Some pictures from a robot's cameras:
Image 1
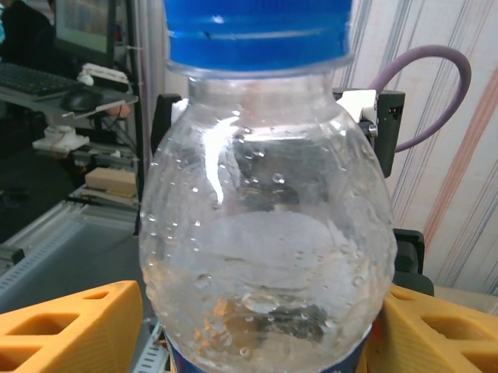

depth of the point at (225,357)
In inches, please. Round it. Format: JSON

{"value_in": 3}

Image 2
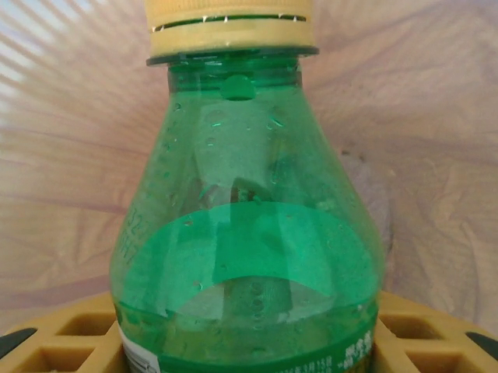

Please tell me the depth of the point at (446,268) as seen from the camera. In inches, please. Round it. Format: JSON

{"value_in": 8}

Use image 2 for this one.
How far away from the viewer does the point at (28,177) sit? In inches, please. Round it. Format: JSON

{"value_in": 4}

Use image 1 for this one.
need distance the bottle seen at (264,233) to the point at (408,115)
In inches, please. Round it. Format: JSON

{"value_in": 29}

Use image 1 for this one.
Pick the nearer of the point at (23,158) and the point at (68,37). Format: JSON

{"value": "point at (68,37)"}

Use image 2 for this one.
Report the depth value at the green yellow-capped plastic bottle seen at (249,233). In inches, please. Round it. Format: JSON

{"value_in": 2}

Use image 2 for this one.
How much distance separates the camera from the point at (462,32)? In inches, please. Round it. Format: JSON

{"value_in": 4}

